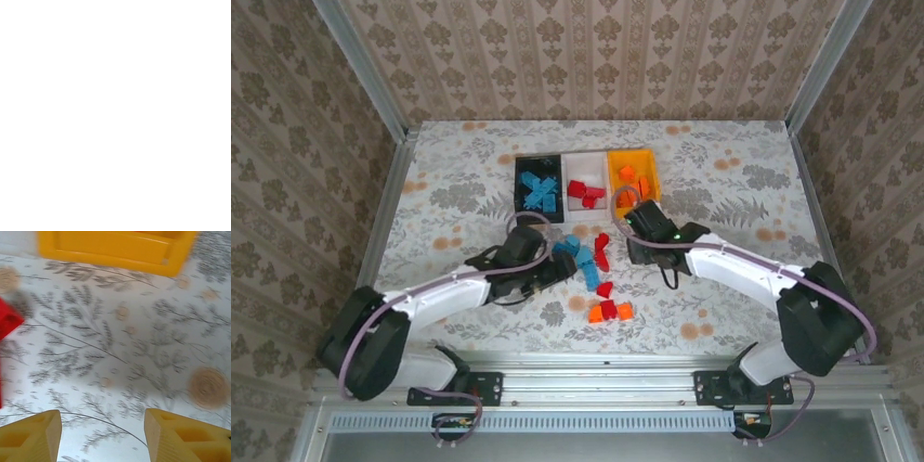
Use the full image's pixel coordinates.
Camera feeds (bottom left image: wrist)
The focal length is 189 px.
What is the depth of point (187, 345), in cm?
17.9
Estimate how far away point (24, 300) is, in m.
0.18
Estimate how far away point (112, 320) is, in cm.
18.1
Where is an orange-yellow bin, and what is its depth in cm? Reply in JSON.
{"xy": [114, 250], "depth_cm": 15.1}
